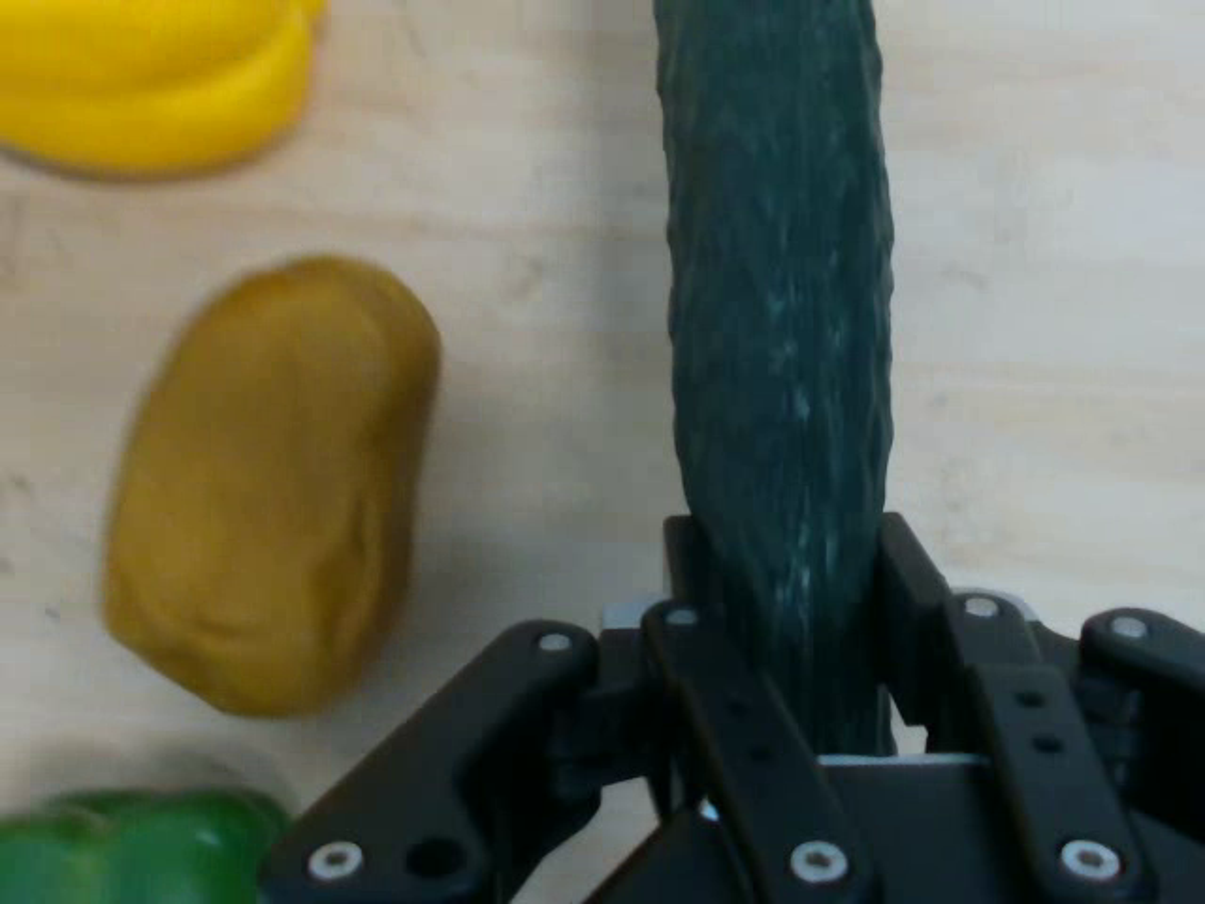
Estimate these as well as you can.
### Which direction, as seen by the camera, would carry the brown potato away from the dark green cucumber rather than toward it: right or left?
left

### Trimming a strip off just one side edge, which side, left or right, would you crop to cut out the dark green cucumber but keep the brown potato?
right

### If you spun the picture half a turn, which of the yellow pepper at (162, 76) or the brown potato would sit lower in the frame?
the yellow pepper

